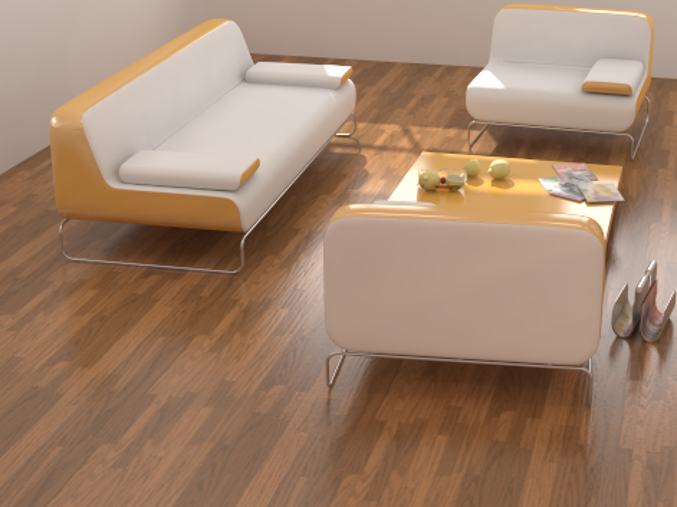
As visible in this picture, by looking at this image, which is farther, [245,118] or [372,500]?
[245,118]

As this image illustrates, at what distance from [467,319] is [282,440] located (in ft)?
2.33

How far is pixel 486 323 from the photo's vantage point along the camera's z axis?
417 cm

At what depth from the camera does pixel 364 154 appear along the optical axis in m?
6.85

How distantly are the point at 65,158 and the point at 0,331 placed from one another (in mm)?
820

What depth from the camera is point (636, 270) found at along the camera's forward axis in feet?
17.4

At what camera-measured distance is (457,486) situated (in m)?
3.85

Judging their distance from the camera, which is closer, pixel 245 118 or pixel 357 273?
pixel 357 273

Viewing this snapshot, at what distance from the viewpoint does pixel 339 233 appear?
13.6ft

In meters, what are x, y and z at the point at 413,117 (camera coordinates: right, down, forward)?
(0.44, -0.81, 7.50)

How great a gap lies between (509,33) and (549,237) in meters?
3.44

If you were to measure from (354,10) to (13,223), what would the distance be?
352cm

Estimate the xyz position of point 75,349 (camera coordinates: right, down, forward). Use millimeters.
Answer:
(-953, 347, 4756)

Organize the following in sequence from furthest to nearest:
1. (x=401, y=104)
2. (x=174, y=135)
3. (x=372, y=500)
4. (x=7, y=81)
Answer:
(x=401, y=104)
(x=7, y=81)
(x=174, y=135)
(x=372, y=500)

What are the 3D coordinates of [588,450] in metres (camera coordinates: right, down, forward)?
(0.79, 0.62, 4.01)

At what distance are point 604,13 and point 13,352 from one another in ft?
12.9

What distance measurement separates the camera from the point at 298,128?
6.10m

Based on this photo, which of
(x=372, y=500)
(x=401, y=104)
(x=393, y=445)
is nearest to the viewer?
(x=372, y=500)

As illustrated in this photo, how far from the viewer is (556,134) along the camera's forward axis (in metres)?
7.14

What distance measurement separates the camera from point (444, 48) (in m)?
8.64

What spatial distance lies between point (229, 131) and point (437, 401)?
2175 millimetres

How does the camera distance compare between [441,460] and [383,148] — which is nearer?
[441,460]

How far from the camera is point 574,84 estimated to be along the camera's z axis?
267 inches
